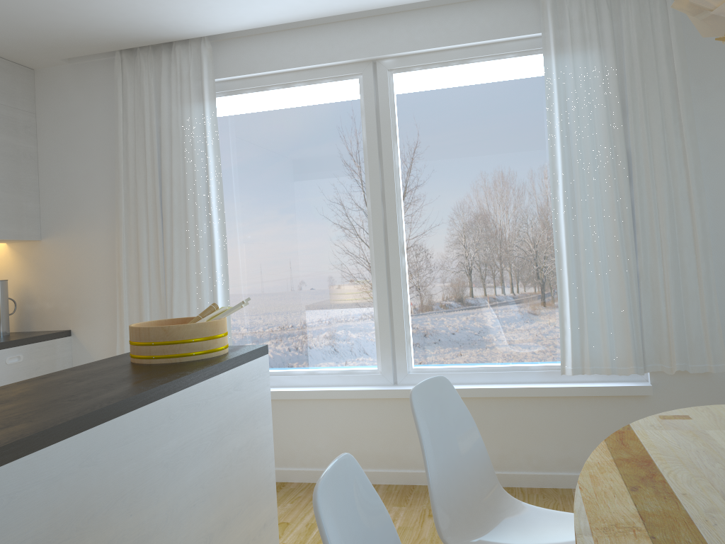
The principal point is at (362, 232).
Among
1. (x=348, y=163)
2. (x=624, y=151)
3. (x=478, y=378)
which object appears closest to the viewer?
(x=624, y=151)

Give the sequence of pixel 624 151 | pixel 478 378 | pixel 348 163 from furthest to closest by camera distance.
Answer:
pixel 348 163 > pixel 478 378 > pixel 624 151

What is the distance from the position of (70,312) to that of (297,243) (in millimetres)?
1599

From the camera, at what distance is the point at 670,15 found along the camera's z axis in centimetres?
322

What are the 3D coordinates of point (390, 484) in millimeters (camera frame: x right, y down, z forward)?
(159, 1431, 3564)

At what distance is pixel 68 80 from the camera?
415 centimetres

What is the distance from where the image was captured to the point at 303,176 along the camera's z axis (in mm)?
3845

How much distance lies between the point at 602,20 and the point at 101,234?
10.7ft

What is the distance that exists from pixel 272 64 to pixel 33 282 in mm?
2161

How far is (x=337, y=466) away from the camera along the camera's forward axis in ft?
3.97

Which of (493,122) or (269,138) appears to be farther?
(269,138)

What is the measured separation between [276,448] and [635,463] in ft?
8.42

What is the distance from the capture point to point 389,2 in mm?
3490

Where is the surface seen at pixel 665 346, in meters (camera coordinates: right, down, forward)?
(1.53, 0.58, 3.16)

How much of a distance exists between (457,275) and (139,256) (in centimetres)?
195

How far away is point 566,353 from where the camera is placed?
331 cm

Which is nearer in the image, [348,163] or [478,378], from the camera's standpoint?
[478,378]

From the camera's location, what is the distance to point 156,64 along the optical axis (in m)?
3.97

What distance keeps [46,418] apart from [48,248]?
2.96m

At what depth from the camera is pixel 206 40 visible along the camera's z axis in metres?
3.87

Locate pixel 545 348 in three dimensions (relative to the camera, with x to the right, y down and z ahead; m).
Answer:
(1.02, 0.64, 3.48)

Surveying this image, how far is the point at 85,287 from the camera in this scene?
161 inches

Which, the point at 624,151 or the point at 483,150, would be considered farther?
the point at 483,150
